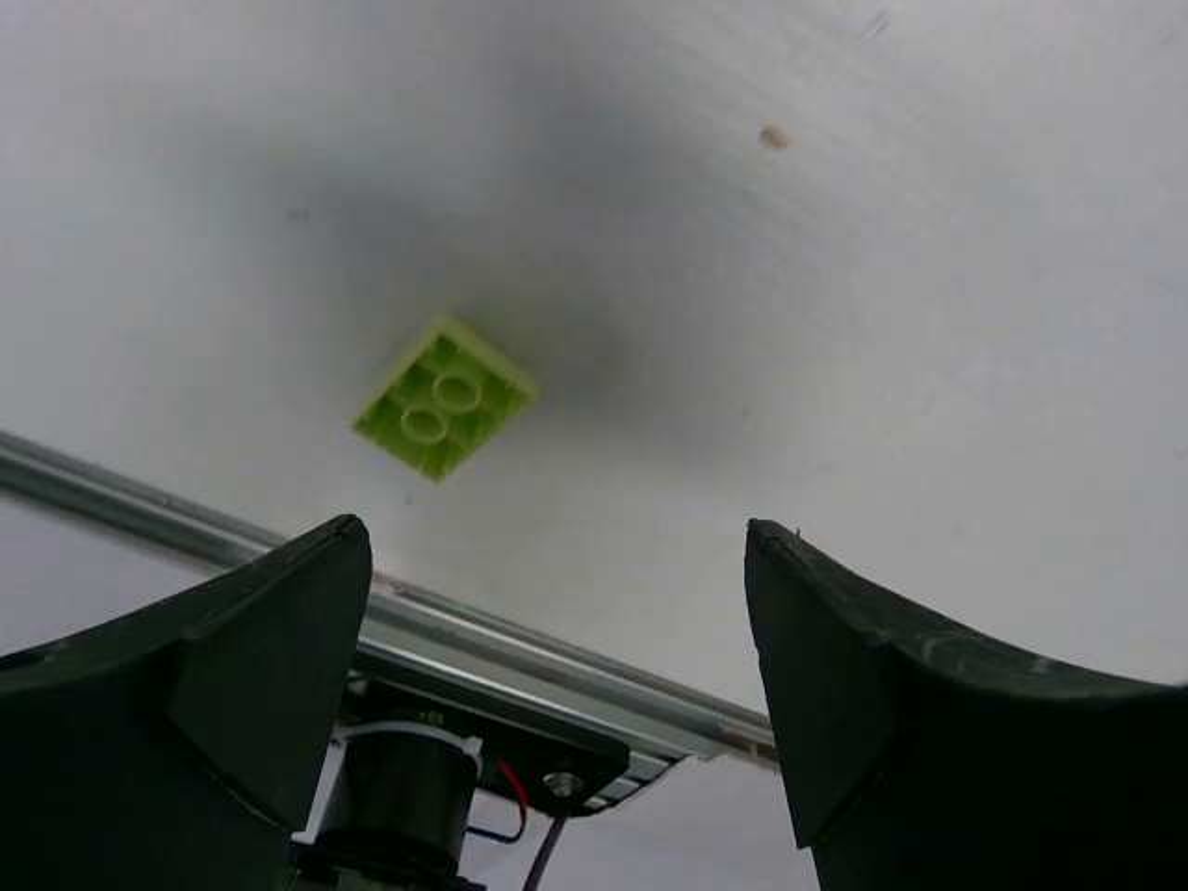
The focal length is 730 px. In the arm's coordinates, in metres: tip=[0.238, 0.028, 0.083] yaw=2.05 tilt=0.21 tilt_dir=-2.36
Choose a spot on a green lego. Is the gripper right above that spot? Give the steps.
Green lego: at (451, 390)
Where the gripper would land: (580, 344)
Error right in the image ≈ -0.034 m
Error up in the image ≈ -0.005 m
Image right, in the arm's axes = (cos(yaw), sin(yaw)) = (cos(2.05), sin(2.05)) = (-0.461, 0.887)
Image up, in the arm's axes = (-sin(yaw), cos(yaw)) = (-0.887, -0.461)
Move = error right × image right + error up × image up = -0.034 × (-0.461, 0.887) + (-0.005) × (-0.887, -0.461) = (0.020, -0.028) m
Goal = tip + move = (0.238, 0.028) + (0.020, -0.028) = (0.258, 0.000) m
Length of the move = √(0.020² + (-0.028)²) = 0.034 m
Lined up (within 0.02 m)? 0.034 ≥ 0.02, so no
